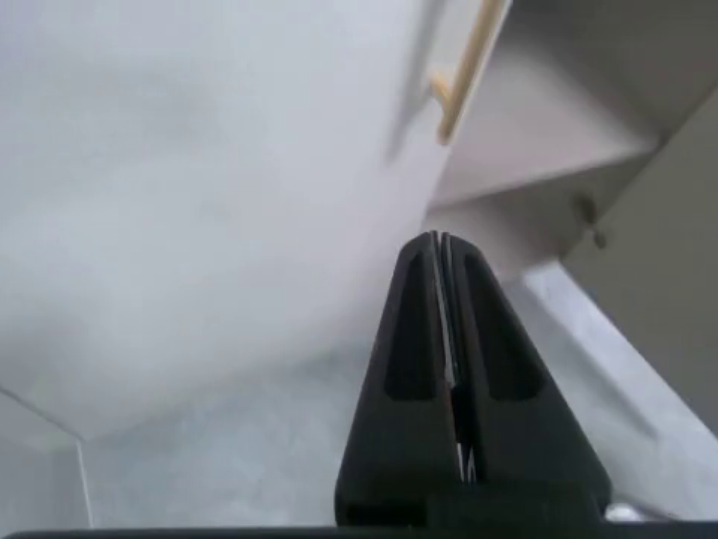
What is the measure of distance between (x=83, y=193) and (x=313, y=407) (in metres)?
0.55

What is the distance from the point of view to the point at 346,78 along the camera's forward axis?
12.12 inches

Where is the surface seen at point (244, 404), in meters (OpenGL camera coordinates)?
(-0.171, -0.205, -0.755)

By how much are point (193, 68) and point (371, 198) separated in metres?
0.20

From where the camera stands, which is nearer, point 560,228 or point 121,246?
point 121,246

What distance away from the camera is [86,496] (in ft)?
2.15

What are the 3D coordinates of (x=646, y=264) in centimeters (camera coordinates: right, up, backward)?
(44.4, 0.8, -71.4)

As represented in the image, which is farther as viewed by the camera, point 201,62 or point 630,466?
point 630,466

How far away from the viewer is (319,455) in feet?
2.45

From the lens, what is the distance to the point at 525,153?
0.58 m

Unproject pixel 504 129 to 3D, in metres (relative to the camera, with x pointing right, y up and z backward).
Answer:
(0.180, 0.172, -0.589)

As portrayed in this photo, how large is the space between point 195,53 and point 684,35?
618 mm

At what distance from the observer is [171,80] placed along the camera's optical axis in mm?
264

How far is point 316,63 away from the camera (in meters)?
0.29

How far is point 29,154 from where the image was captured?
0.887ft

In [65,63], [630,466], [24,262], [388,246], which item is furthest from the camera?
[630,466]

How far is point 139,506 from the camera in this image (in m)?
0.67

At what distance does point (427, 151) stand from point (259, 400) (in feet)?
1.67

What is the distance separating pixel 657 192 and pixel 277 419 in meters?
0.65

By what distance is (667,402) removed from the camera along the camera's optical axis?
90.4 centimetres

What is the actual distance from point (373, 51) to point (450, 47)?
0.188 ft

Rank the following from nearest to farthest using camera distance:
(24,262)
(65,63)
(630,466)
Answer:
(65,63)
(24,262)
(630,466)

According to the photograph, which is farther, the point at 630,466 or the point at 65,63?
the point at 630,466
